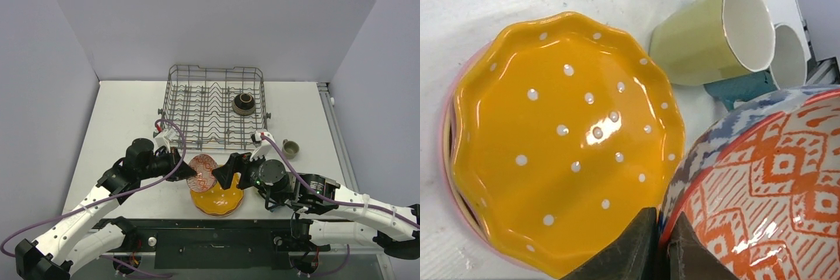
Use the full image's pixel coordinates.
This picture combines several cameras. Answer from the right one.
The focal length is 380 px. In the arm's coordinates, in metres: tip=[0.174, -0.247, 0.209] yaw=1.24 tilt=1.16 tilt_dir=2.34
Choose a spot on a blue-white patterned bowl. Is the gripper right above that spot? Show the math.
Blue-white patterned bowl: at (826, 187)
Spot straight below the gripper: (511, 209)
Error right in the picture ≈ 0.066 m
Error up in the picture ≈ 0.013 m
Picture right, in the arm's axes = (cos(yaw), sin(yaw)) = (cos(1.24), sin(1.24)) = (0.325, 0.946)
Picture up, in the arm's axes = (-sin(yaw), cos(yaw)) = (-0.946, 0.325)
Move = error right * picture right + error up * picture up = 0.066 * (0.325, 0.946) + 0.013 * (-0.946, 0.325) = (0.009, 0.067) m
Goal = tip + move = (0.174, -0.247) + (0.009, 0.067) = (0.183, -0.180) m
Length of the move = sqrt(0.009^2 + 0.067^2) = 0.068 m
Lined up (within 0.02 m)? 0.068 >= 0.02, so no
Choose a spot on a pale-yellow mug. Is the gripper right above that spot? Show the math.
Pale-yellow mug: at (712, 33)
Spot straight below the gripper: (511, 209)
Error right in the picture ≈ 0.143 m
Error up in the picture ≈ 0.152 m
Picture right, in the arm's axes = (cos(yaw), sin(yaw)) = (cos(1.24), sin(1.24)) = (0.325, 0.946)
Picture up, in the arm's axes = (-sin(yaw), cos(yaw)) = (-0.946, 0.325)
Move = error right * picture right + error up * picture up = 0.143 * (0.325, 0.946) + 0.152 * (-0.946, 0.325) = (-0.097, 0.185) m
Goal = tip + move = (0.174, -0.247) + (-0.097, 0.185) = (0.077, -0.062) m
Length of the move = sqrt((-0.097)^2 + 0.185^2) = 0.209 m
Lined up (within 0.02 m)? 0.209 >= 0.02, so no
